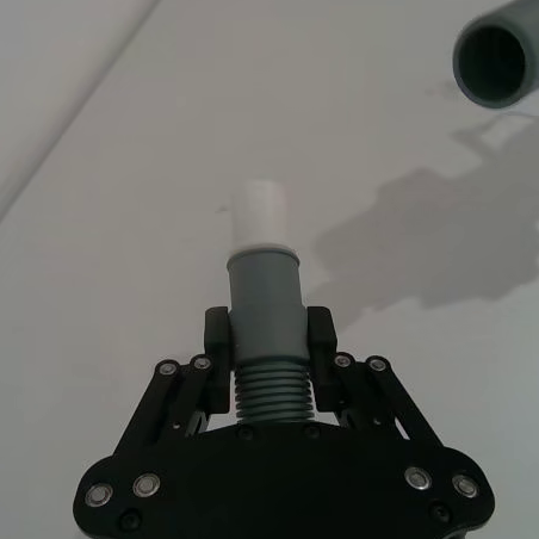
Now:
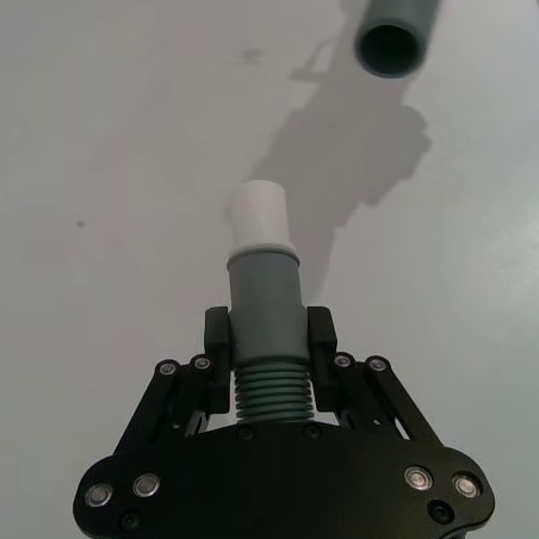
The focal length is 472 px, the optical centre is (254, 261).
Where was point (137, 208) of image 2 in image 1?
[288, 185]
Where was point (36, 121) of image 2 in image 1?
[210, 69]
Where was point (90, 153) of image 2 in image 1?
[254, 115]
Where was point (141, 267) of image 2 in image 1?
hidden
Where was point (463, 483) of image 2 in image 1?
on the gripper
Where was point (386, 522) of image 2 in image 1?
on the gripper
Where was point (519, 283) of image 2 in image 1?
out of view
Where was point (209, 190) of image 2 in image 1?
[371, 188]
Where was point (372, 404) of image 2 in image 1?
on the gripper
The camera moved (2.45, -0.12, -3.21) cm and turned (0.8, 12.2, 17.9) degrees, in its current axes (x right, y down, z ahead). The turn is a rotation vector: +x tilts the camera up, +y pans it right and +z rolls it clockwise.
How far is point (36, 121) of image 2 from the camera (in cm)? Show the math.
Same point in image 1: (210, 69)
Lens distortion: small
Without the rotation = (210, 69) rotated by (-0.8, -12.2, -17.9) degrees = (47, 106)
Parallax in y = 106 - 121 = -15 px
Pixels from centre = 106 - 261 = -155 px
Depth = (focal length × move down - pixels from centre × move ahead) / parallax = (472 × (-0.12) - (-155) × (-3.21)) / (-15) = (-56.64 - 497.55) / (-15) = -554.19 / (-15) = 36.9 cm
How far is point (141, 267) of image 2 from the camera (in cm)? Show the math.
Same point in image 1: hidden, so can't triangulate
Depth by eye ≈ 28.5 cm
